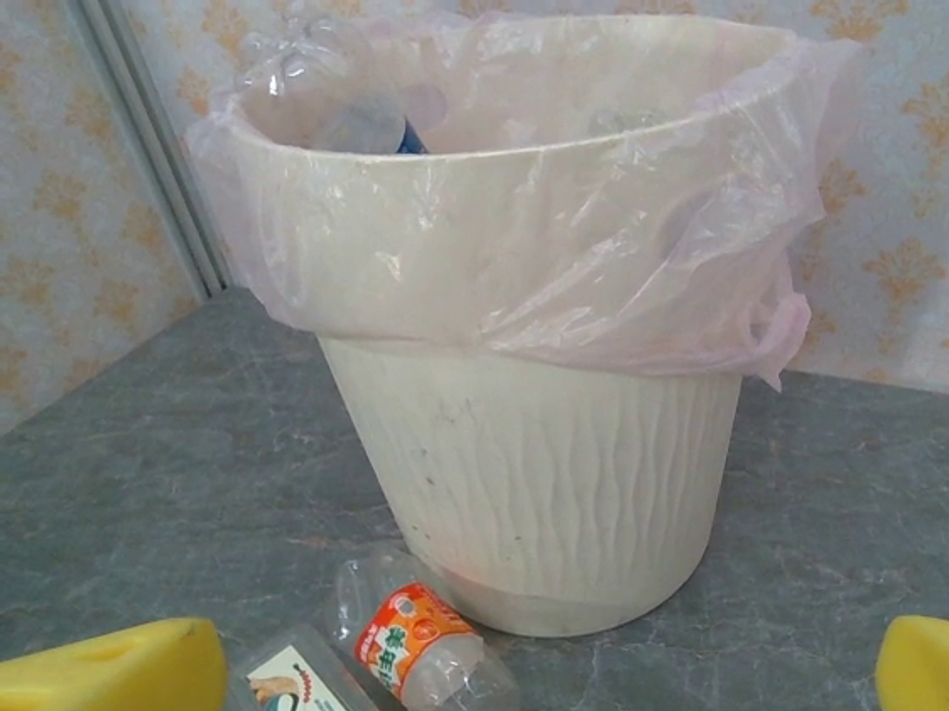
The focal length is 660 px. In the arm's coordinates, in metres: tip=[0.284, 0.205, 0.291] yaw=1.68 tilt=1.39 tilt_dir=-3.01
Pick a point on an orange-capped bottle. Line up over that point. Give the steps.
Orange-capped bottle: pixel (392, 624)
Spot straight below the gripper: below the image
Offset right in the image ≈ -0.104 m
Offset up in the image ≈ 0.157 m
Image right, in the arm's axes = (cos(yaw), sin(yaw)) = (cos(1.68), sin(1.68)) = (-0.109, 0.994)
Image up, in the arm's axes = (-sin(yaw), cos(yaw)) = (-0.994, -0.109)
Move = offset right × image right + offset up × image up = -0.104 × (-0.109, 0.994) + 0.157 × (-0.994, -0.109) = (-0.145, -0.120) m
Goal = tip + move = (0.284, 0.205) + (-0.145, -0.120) = (0.139, 0.085) m
Distance to move = √((-0.145)² + (-0.120)²) = 0.188 m
Already lined up (within 0.02 m)? 0.188 ≥ 0.02, so no
